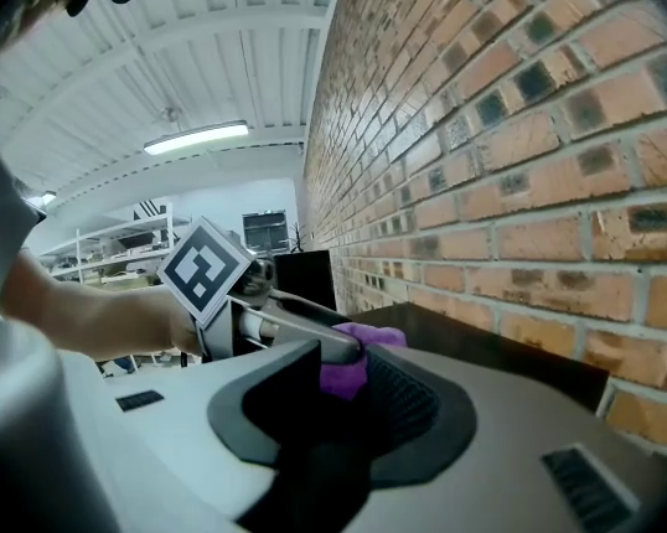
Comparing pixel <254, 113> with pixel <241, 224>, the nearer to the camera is pixel <254, 113>.
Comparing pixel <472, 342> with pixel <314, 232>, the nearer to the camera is pixel <472, 342>.
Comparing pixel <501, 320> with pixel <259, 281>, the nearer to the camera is pixel <259, 281>.
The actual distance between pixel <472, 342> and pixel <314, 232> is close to 2.217 m.
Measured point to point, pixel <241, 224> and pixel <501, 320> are 4.051 m apart.
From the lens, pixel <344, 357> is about 0.157 m away.
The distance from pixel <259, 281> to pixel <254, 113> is 2.578 m.
